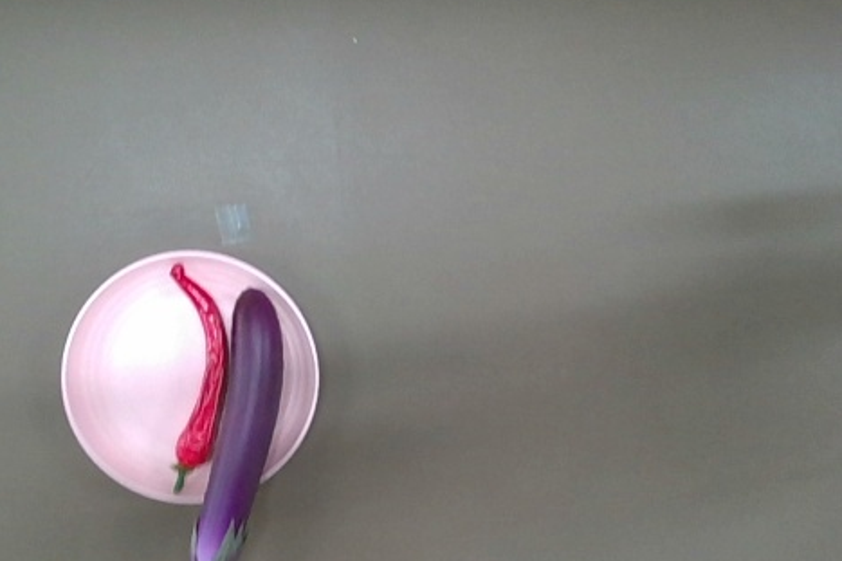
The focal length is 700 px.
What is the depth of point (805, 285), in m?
0.608
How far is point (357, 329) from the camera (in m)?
0.578
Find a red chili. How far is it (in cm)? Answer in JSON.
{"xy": [197, 441], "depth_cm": 54.6}
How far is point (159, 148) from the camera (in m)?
0.550
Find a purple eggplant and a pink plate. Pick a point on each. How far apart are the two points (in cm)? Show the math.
Purple eggplant: pixel (256, 338), depth: about 51.7 cm
Pink plate: pixel (137, 350), depth: about 55.6 cm
Offset across the image: about 9.9 cm
Depth offset = 55.6 - 51.7 = 3.9 cm
Distance = sqrt(offset across the image^2 + depth offset^2) = sqrt(9.9^2 + 3.9^2) = 10.6 cm
